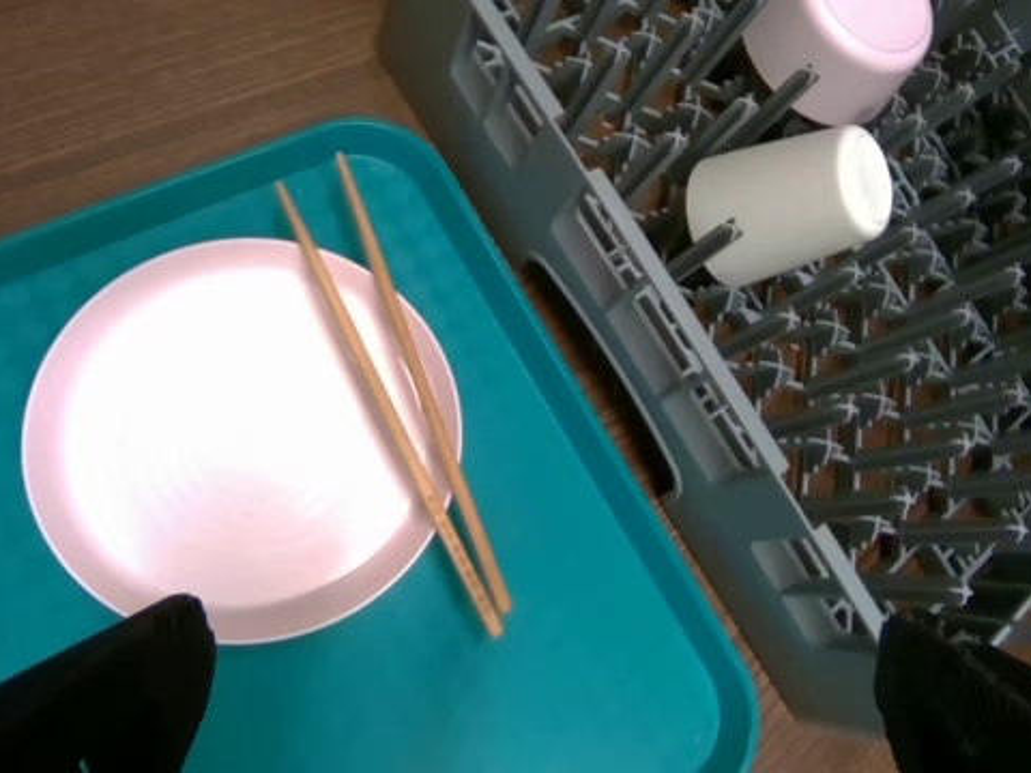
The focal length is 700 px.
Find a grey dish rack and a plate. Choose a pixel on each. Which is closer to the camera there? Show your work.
Grey dish rack: pixel (935, 409), depth ≈ 43.5 cm
Plate: pixel (218, 490), depth ≈ 32.3 cm
Compare the depths: 32.3 < 43.5
Closer: plate
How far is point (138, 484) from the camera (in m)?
0.313
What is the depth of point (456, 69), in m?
0.353
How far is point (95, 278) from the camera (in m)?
0.329
